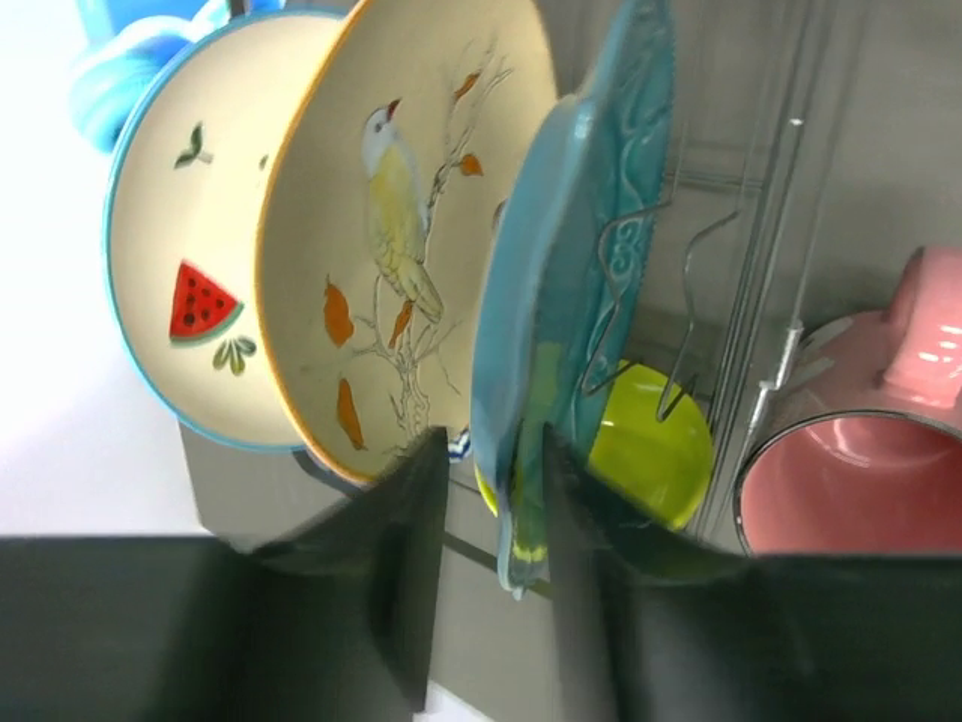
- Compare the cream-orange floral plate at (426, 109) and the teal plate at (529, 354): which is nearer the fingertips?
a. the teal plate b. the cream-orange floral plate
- a
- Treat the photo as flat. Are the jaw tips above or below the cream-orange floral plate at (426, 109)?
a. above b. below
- b
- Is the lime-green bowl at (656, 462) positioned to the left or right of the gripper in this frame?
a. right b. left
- a
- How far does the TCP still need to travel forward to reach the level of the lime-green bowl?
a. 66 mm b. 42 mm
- a
